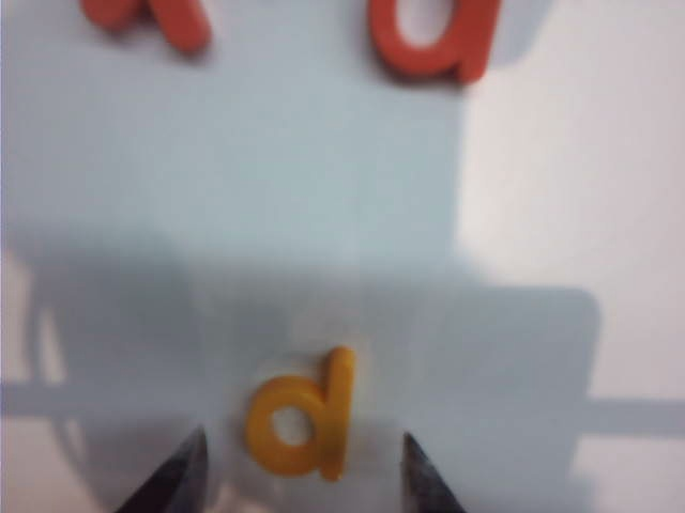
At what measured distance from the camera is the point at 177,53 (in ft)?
0.278

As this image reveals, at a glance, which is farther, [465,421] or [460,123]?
[465,421]

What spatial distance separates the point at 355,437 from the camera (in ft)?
0.376

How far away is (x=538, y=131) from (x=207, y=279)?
7.1cm

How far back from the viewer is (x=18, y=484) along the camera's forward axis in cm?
12.4

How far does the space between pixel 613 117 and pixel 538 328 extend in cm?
4.4

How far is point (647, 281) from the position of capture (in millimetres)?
99

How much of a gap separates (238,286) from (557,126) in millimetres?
69

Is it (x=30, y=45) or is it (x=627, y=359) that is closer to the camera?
(x=30, y=45)

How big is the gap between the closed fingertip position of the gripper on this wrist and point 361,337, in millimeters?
24

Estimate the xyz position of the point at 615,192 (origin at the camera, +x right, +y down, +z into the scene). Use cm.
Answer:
(5.0, -1.2, 9.2)

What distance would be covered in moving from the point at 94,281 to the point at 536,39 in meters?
0.097

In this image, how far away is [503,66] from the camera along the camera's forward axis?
0.276 feet

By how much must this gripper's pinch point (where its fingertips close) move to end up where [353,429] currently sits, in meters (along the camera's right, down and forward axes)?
(0.010, 0.003, 0.018)

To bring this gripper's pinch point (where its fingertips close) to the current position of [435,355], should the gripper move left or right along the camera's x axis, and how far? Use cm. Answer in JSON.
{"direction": "right", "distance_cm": 2.8}

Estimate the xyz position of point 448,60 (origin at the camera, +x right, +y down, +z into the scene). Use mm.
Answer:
(17, -32, 80)

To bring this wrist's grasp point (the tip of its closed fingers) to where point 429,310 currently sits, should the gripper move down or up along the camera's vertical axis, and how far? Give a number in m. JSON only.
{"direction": "up", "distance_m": 0.025}

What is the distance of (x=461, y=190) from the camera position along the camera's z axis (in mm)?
93

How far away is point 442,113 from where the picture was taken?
3.45 inches

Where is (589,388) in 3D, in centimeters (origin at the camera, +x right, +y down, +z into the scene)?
(5.3, 3.0, 10.8)

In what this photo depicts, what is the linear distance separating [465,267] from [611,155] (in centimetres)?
3.3

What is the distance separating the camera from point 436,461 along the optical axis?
116 millimetres

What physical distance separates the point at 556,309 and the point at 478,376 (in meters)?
0.022

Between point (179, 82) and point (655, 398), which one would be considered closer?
point (179, 82)

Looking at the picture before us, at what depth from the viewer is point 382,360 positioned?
107 mm
